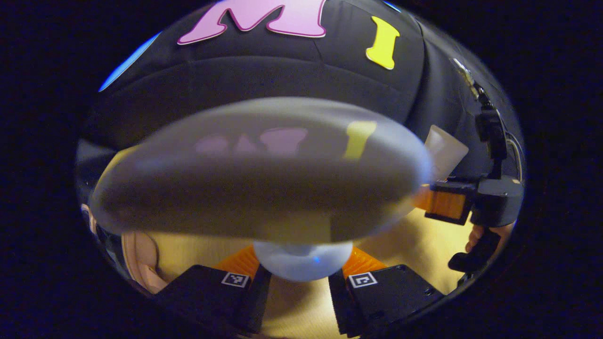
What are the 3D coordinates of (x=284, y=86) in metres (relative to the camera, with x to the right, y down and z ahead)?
(-0.054, -0.258, 0.339)

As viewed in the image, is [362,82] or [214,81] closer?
[214,81]

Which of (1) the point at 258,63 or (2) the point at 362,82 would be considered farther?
(2) the point at 362,82

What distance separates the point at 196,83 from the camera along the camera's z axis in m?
0.231

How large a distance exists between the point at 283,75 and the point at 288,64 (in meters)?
0.038

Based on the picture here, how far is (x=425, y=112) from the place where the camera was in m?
0.518

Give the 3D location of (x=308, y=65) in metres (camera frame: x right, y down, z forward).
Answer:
(0.010, -0.317, 0.303)

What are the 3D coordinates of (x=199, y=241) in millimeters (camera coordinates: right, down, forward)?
(-145, 108, 151)

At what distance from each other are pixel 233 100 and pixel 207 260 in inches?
15.54

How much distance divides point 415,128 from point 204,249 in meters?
0.921

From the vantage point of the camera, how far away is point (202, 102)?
11.26 inches

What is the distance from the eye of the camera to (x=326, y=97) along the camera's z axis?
0.407 meters

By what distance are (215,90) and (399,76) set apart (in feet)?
2.066

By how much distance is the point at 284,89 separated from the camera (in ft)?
1.137

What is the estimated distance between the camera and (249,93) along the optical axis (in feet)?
1.061

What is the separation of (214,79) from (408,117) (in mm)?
826

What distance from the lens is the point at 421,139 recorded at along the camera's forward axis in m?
0.600

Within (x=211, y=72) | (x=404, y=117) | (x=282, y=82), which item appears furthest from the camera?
(x=404, y=117)

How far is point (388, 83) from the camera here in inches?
16.02

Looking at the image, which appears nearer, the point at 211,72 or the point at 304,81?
the point at 211,72

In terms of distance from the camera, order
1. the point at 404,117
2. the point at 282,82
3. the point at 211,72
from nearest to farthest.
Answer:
1. the point at 211,72
2. the point at 282,82
3. the point at 404,117

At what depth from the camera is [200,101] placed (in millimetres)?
280

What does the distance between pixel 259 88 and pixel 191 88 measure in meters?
0.184
